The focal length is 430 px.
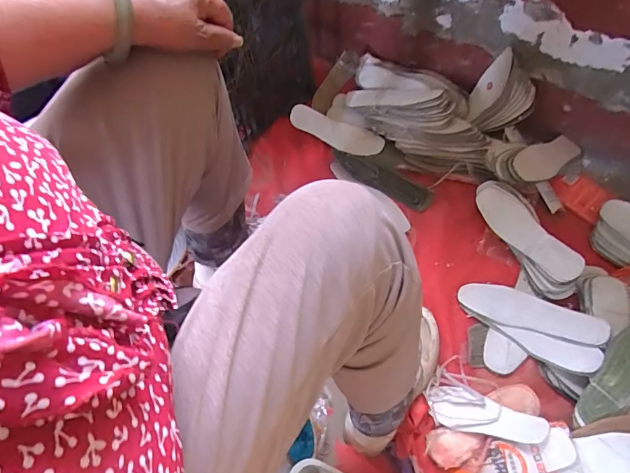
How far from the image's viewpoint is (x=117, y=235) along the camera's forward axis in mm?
284

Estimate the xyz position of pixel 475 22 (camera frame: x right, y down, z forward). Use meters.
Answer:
(0.303, -0.402, 0.804)

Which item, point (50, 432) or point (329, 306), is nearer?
point (50, 432)

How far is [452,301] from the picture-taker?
766 millimetres

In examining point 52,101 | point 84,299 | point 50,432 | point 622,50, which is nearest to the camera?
point 50,432

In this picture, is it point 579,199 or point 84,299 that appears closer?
point 84,299

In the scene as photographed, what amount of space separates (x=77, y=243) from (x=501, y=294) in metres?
0.711

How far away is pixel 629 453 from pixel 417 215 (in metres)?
0.491

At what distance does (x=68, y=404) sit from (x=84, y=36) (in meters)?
0.351

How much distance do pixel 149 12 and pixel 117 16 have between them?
1.08 inches

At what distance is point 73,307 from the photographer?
0.191m

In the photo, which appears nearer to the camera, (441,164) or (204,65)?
(204,65)

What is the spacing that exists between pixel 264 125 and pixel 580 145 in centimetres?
68.2

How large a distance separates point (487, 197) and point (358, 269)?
0.600 meters

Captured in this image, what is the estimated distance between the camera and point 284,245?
32.6 cm

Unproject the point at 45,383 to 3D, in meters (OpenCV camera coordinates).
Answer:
(-0.098, 0.053, 0.156)

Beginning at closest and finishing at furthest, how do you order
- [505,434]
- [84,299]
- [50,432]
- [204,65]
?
[50,432], [84,299], [204,65], [505,434]

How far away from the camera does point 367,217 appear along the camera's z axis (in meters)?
0.336

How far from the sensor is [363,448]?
2.130 ft

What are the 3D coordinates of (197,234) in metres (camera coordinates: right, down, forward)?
(-0.187, -0.003, 0.682)

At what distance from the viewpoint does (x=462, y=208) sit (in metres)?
0.854

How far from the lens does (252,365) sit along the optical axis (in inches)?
11.81

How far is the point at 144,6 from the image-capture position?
384 mm
